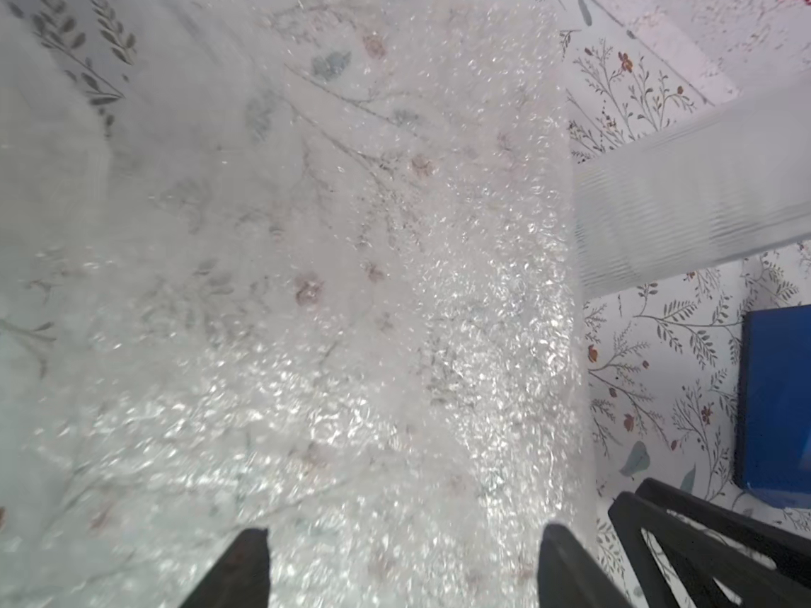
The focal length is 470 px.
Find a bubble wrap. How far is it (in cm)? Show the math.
Location: (318, 378)
Edge pixels: (62, 306), (589, 449)
Apparent span = √((589 - 62)² + (449 - 306)²) = 546 px
True span ≈ 29.5 cm
Distance from the camera = focal length × true span / apparent span = 470 × 29.5 / 546 = 25.4 cm
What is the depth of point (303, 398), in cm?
23.3
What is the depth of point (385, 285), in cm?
26.5
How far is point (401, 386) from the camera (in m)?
0.26
